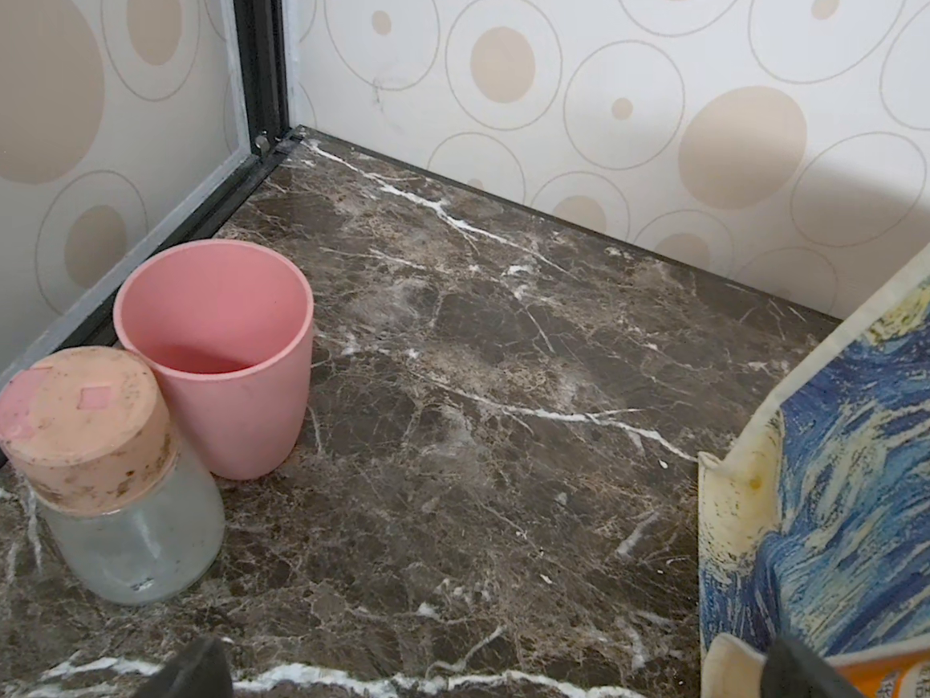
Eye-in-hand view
How much distance separates the camera from the pink cup @ <213, 308>, in m? Tell me briefly. Around 0.270 metres.
Sideways distance, fingertips to the pink cup @ <213, 308>, in m? Tell me briefly. Close to 0.140 metres left.
